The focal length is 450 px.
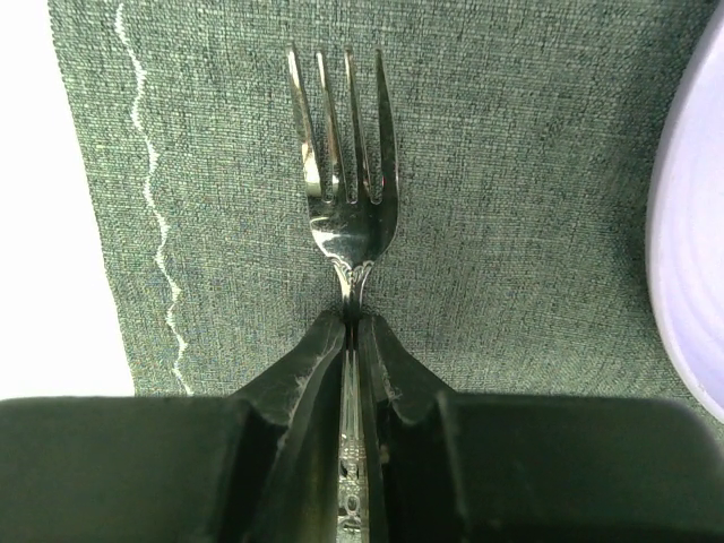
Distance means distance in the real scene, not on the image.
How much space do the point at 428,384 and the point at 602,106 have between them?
8.5 cm

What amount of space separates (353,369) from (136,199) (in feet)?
0.278

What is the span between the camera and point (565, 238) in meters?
0.132

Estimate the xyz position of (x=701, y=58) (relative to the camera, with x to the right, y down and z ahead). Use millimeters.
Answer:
(67, -41, 86)

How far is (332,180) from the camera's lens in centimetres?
12.4

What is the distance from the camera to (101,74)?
116mm

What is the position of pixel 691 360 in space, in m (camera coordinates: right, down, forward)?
(0.093, 0.026, 0.123)

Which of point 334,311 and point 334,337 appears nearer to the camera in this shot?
point 334,337

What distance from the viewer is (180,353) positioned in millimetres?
162

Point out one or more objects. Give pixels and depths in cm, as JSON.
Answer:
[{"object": "fork", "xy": [353, 230], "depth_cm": 12.6}, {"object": "mat", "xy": [509, 226], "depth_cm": 13.1}]

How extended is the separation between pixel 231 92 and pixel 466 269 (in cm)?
8.5

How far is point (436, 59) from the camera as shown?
4.36 inches

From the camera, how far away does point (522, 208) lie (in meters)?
0.128

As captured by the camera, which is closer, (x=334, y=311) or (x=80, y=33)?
(x=80, y=33)

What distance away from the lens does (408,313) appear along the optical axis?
147 mm

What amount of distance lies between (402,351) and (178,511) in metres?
0.079

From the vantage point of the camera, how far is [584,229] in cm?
13.0
